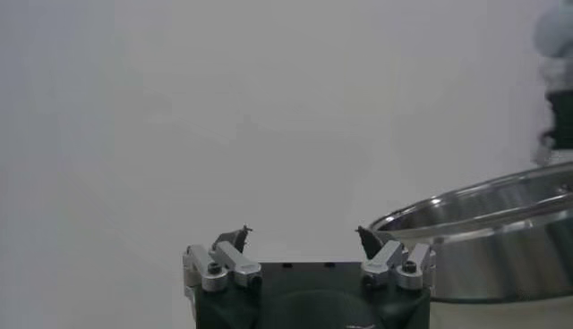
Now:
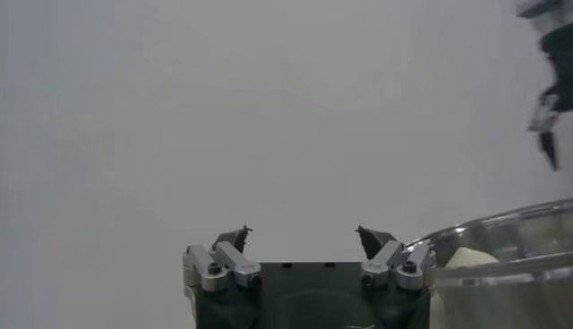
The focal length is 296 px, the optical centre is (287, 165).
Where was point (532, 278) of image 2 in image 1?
[493, 232]
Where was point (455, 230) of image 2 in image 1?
[431, 201]
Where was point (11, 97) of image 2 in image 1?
out of view
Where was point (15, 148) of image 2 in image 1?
out of view
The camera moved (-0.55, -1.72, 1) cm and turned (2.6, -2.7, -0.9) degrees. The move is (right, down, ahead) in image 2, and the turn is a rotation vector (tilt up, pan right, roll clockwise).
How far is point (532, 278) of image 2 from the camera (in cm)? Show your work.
Same point in image 1: (493, 232)
Lens distortion: small
With the camera's turn undone = (493, 232) rotated by (-2.6, 2.7, 0.9) degrees = (516, 252)
Disparity in y = 252 - 278 = -26 px
Pixels from centre = 252 - 165 = 87 px
Depth = (focal length * move down - pixels from centre * move ahead) / disparity = (296 * (-1.72) - 87 * 1) / (-26) = (-509.12 - 87) / (-26) = -596.12 / (-26) = 22.9 cm
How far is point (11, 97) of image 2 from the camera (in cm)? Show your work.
Same point in image 1: out of view, so can't triangulate
Estimated depth: about 55.5 cm
